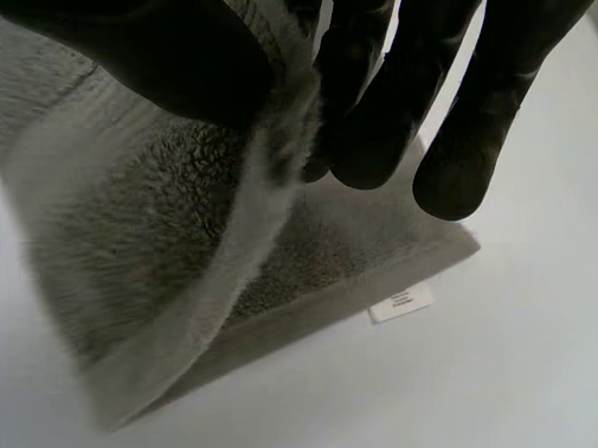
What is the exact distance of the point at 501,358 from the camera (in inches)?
12.87

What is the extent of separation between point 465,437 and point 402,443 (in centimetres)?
4.9

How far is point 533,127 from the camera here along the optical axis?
437 millimetres

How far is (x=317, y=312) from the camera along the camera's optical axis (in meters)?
0.282

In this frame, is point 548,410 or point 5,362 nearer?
point 5,362

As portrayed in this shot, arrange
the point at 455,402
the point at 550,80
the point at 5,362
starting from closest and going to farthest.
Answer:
1. the point at 5,362
2. the point at 455,402
3. the point at 550,80

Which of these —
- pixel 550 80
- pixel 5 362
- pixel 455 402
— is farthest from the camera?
pixel 550 80

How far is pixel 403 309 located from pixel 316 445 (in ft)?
0.326

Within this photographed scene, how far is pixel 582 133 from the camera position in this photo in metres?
0.476

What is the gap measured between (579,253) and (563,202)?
48 mm

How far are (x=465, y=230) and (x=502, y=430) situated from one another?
0.457 feet

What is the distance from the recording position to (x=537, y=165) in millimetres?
418

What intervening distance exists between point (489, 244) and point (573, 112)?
0.768ft

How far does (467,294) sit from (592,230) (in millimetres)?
181

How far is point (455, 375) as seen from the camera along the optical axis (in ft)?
1.012

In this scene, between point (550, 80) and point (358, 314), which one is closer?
point (358, 314)

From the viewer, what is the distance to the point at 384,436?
0.279 meters

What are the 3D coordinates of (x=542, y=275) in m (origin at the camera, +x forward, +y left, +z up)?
(0.370, -0.195, -0.041)

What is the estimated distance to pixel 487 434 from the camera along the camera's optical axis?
0.306 metres

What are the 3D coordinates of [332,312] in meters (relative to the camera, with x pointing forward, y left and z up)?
(0.286, -0.020, -0.054)

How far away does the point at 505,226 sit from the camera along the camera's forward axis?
1.210 ft

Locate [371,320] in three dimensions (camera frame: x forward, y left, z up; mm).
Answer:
(295, -46, -61)
